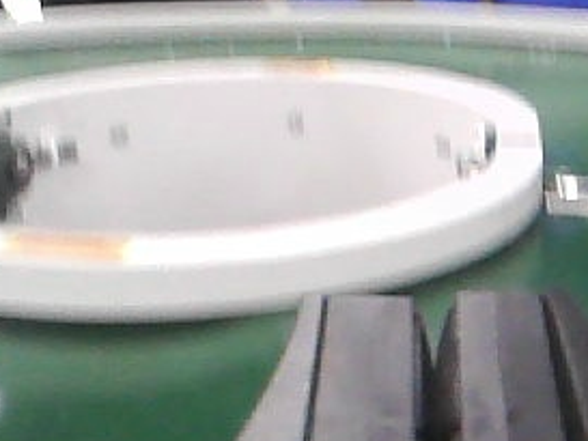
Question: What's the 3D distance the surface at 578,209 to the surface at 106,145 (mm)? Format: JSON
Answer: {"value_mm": 558}

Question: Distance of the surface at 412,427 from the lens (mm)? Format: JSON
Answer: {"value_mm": 100}

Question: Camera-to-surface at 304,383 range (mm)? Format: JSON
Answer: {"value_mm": 107}

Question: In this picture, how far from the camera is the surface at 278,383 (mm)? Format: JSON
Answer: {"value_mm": 109}

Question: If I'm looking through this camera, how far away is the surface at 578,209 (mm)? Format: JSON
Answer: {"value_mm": 849}

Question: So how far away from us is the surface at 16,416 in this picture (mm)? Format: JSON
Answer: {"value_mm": 570}

